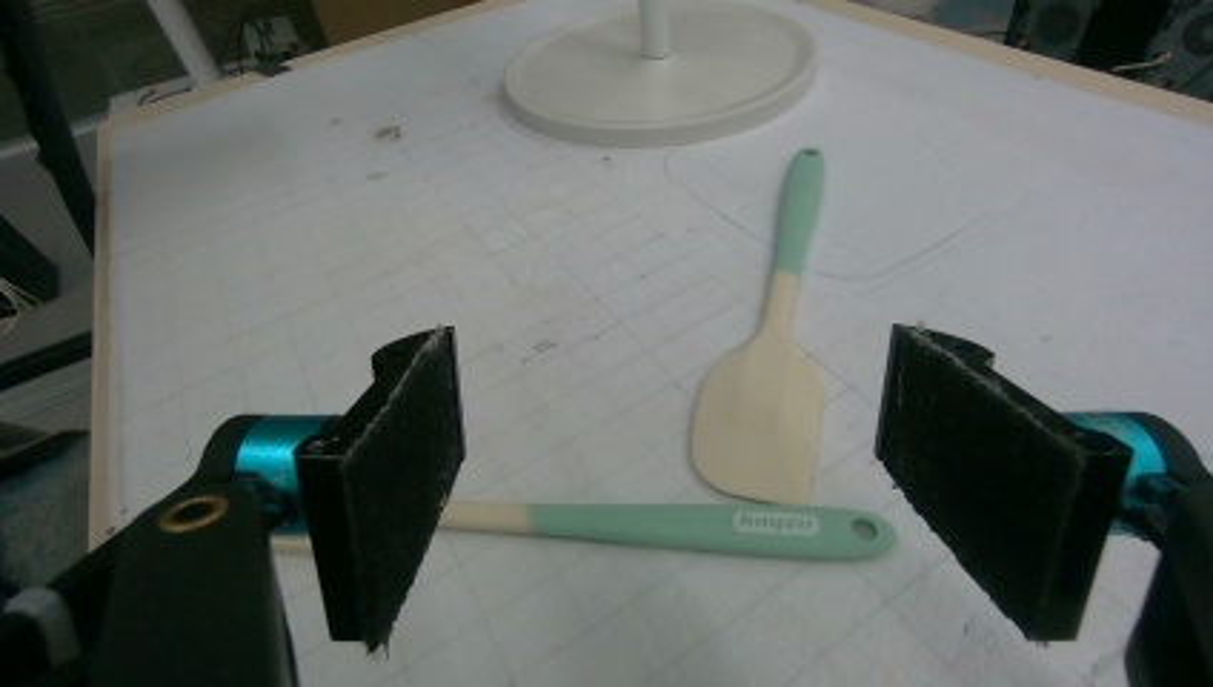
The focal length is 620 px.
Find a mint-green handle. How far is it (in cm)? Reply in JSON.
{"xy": [742, 530], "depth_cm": 17.6}
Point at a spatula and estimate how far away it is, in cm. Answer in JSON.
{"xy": [756, 430], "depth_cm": 20.6}
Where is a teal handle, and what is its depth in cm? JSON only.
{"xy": [805, 170], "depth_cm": 30.6}
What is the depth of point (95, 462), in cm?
23.6
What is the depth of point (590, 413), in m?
0.221
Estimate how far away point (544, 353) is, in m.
0.245
